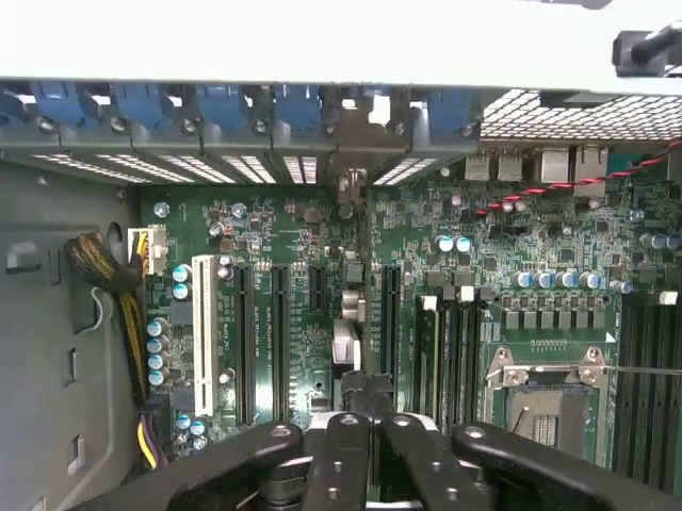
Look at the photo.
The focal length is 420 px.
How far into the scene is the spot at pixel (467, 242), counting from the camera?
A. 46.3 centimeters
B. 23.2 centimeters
B
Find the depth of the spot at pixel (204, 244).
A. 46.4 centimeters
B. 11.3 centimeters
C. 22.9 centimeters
C
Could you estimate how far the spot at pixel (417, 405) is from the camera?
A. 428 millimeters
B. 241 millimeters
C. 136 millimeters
B
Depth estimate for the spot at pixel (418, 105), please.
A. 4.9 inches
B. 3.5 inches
A
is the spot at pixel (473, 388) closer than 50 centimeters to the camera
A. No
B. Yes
B
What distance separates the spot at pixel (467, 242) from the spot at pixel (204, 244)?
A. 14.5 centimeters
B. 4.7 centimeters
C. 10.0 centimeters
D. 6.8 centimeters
A
